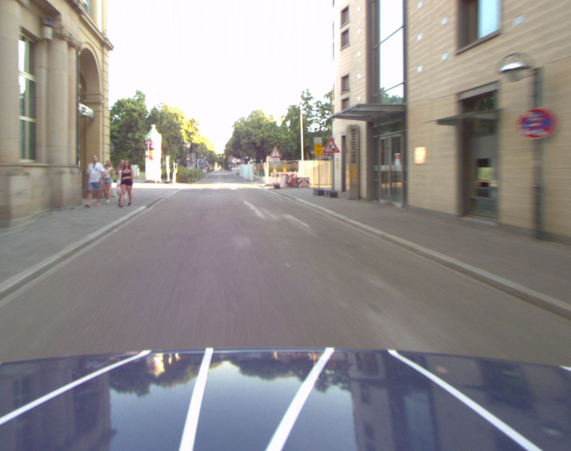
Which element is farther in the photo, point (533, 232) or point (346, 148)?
point (346, 148)

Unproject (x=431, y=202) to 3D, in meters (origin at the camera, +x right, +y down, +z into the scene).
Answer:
(4.08, -0.79, 11.64)

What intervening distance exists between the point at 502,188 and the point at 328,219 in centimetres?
485

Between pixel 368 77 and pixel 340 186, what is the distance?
652cm

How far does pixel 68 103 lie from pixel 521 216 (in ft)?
41.3

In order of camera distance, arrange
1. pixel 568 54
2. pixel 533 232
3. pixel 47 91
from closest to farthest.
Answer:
pixel 568 54, pixel 533 232, pixel 47 91

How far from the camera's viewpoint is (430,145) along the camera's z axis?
11391 millimetres

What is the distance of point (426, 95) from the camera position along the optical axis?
11.4 meters

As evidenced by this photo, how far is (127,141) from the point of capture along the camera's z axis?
46921 millimetres

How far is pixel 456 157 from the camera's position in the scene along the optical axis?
10.4 m

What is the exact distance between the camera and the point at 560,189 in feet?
25.3

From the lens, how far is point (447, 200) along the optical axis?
35.7 feet

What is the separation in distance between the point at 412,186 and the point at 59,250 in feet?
34.6

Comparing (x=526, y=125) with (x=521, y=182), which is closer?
(x=526, y=125)

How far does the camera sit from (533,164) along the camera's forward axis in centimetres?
815

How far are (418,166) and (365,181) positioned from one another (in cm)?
414

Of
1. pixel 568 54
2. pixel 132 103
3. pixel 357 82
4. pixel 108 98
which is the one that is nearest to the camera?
pixel 568 54

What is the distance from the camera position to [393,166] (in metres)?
14.3

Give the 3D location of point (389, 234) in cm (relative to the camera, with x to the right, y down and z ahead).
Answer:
(239, 14, 966)

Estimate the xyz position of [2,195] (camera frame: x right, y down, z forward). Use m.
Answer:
(-6.53, -0.61, 7.06)

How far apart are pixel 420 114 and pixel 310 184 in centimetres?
1461

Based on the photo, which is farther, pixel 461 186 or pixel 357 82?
pixel 357 82

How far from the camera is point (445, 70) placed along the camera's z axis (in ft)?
34.1
